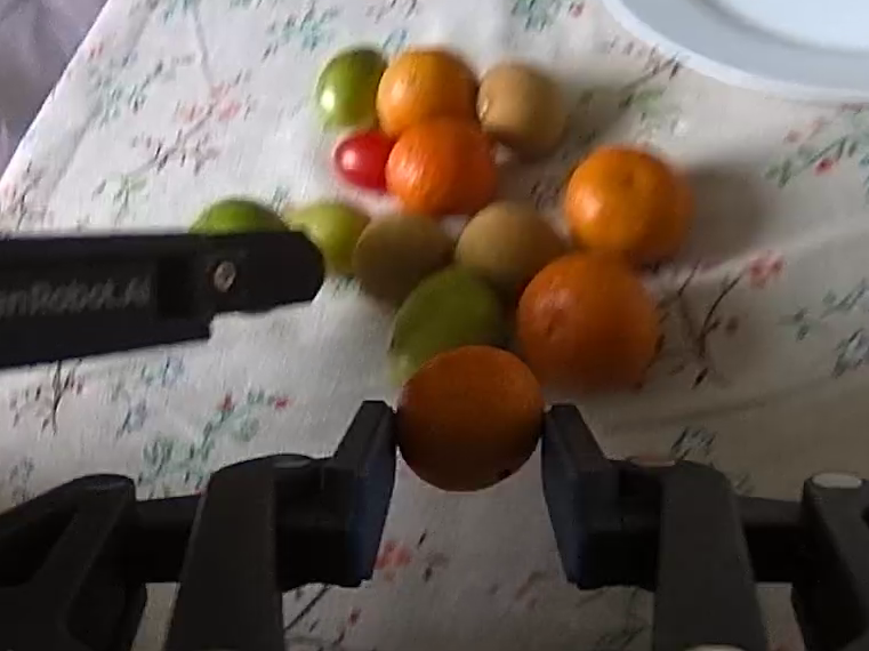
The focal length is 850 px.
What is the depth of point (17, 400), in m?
0.261
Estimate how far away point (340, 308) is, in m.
0.245
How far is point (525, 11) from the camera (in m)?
0.319
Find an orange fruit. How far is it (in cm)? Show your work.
Pixel: (472, 411)
Edges: (471, 346), (471, 490)
Apparent size = 490 - 346 = 144 px
True size: about 2.5 cm
Distance = focal length * true size / apparent size = 850 * 2.5 / 144 = 14.8 cm
